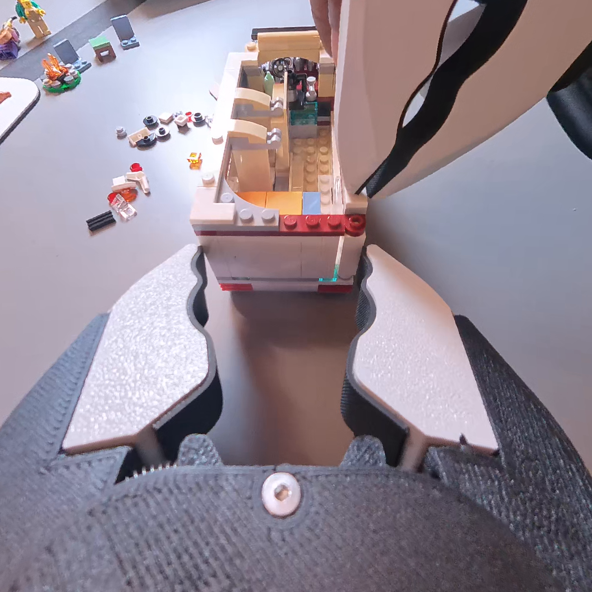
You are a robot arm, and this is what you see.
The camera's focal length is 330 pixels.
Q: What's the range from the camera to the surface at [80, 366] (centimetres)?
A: 7.4 cm
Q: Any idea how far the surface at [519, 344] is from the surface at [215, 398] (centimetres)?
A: 15.1 cm
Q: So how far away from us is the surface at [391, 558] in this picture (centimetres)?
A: 4.7 cm
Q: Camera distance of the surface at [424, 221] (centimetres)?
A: 19.5 cm
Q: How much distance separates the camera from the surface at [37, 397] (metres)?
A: 0.067 m
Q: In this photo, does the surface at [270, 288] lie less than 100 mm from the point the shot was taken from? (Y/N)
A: N
